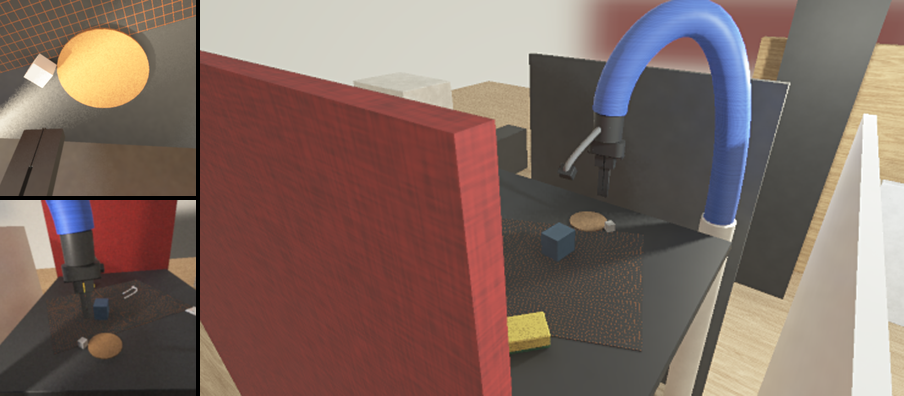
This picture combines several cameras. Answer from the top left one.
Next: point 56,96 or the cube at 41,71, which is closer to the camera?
The cube at 41,71
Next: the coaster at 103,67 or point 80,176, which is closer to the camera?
The coaster at 103,67
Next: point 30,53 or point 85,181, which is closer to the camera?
Point 30,53
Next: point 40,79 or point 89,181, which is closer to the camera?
Point 40,79
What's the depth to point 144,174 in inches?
19.6 inches
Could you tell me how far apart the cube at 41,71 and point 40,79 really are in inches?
0.4 inches
